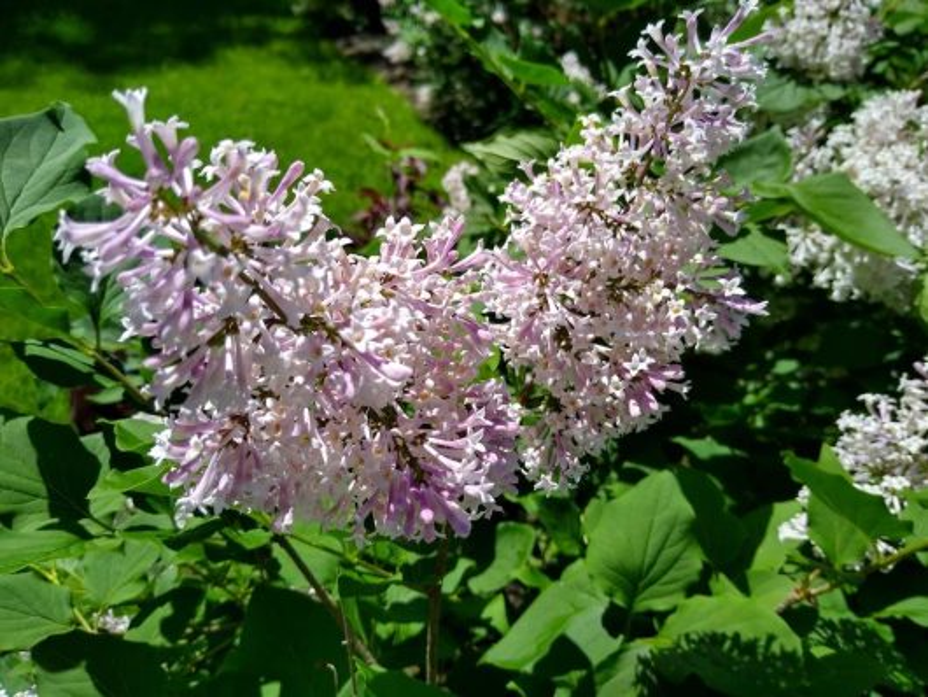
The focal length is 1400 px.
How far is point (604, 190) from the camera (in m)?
0.413
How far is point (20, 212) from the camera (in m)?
0.472
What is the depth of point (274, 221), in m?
0.359
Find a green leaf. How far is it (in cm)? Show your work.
Position in the image: (646, 545)
Edge pixels: (632, 612), (662, 471)
Apparent size = √((662 − 632)² + (612 − 471)²) = 144 px
True size ≈ 5.3 cm
Distance from the camera = focal length × true size / apparent size = 1400 × 5.3 / 144 = 51.5 cm
